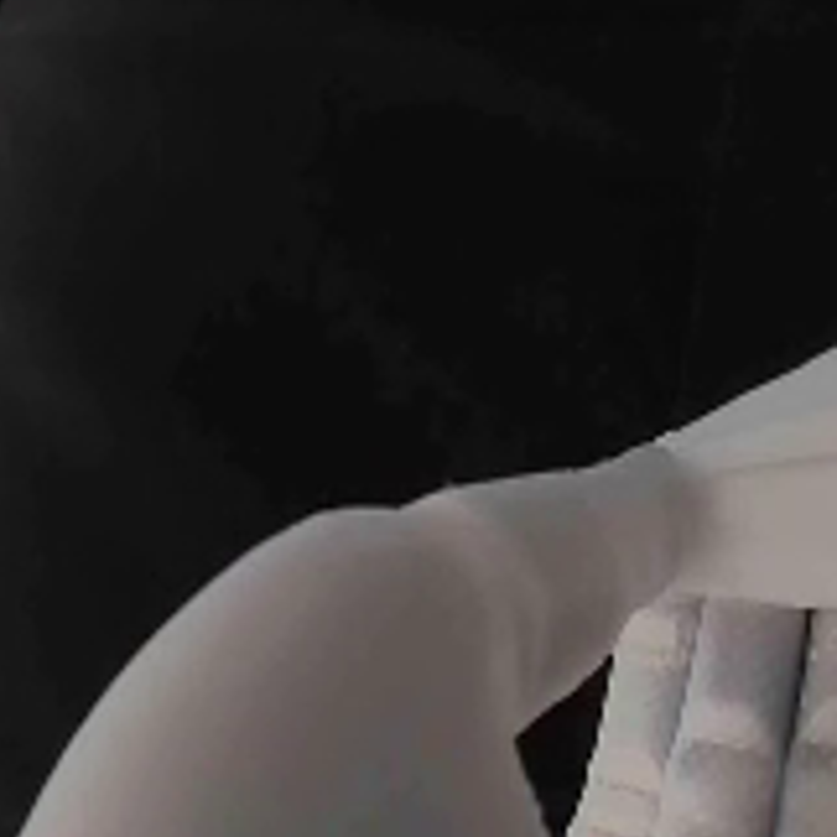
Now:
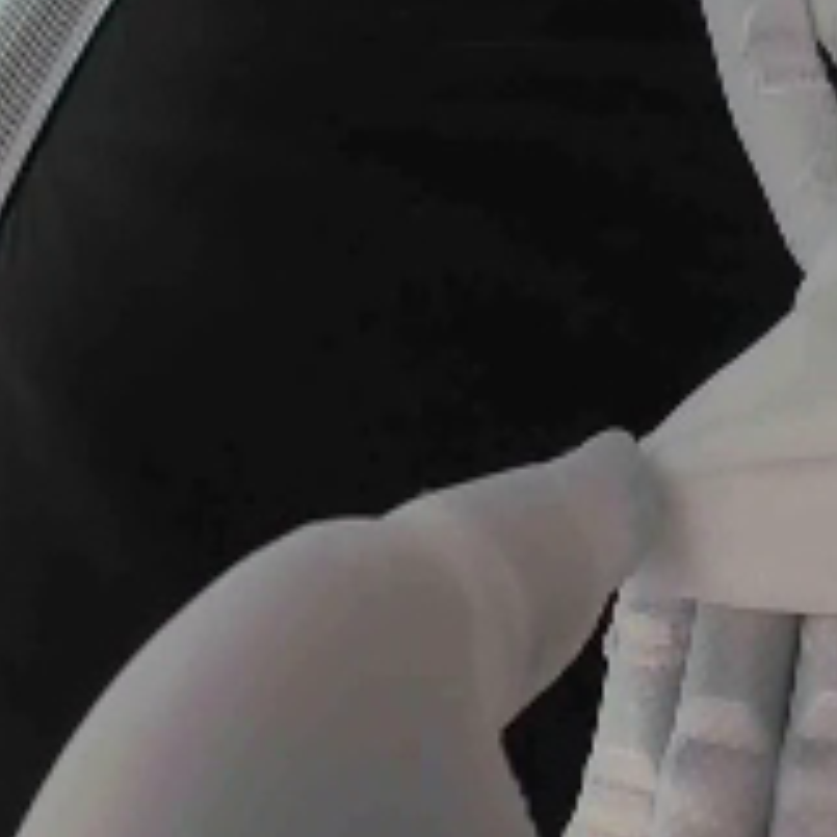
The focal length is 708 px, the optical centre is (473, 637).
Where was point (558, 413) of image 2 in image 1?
[545, 227]
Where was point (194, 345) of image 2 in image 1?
[161, 220]
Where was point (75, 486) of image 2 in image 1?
[55, 387]
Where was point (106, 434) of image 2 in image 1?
[81, 328]
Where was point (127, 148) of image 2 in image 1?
[71, 37]
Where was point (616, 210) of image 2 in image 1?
[590, 12]
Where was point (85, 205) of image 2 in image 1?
[35, 103]
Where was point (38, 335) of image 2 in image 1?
[2, 244]
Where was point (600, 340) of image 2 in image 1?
[583, 147]
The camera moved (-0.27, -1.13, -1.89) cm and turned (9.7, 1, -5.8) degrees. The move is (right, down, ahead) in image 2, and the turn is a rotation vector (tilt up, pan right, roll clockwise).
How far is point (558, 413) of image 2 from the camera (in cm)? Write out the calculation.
Match in image 1: (545, 227)
Lens distortion: too large to triangulate
Estimated depth ~ 61.6 cm
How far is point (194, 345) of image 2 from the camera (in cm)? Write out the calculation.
Match in image 1: (161, 220)
Lens distortion: too large to triangulate
Estimated depth ~ 77.5 cm
